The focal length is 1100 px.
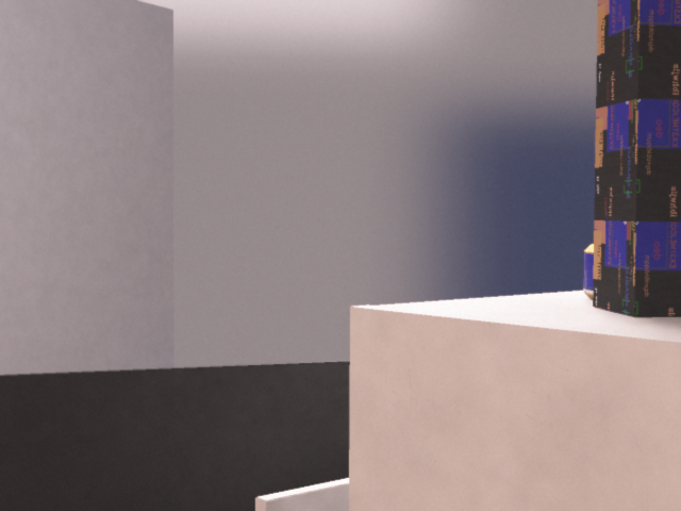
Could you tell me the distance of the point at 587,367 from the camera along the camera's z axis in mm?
509

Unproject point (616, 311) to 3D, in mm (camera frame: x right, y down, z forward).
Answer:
(153, 31, 607)

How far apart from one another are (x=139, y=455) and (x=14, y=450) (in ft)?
0.322

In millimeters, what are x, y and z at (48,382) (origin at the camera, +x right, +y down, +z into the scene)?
(-231, 101, 874)

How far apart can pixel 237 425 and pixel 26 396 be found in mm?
173

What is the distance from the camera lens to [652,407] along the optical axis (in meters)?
0.482

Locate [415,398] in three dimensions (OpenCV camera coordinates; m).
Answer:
(0.041, 0.078, 0.597)

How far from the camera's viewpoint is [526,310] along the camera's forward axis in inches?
24.56

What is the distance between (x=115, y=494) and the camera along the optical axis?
894mm

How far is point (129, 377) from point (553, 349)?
1.520ft

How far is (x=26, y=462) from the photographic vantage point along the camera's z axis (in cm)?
87.2

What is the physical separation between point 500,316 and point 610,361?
9.6 centimetres

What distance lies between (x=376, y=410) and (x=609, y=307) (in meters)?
0.144

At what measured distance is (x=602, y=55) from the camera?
627 mm

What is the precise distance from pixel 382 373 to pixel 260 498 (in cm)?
18.1

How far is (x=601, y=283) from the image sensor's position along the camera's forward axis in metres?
0.628

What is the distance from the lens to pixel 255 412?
36.55 inches

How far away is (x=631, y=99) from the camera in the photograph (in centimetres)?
58.6
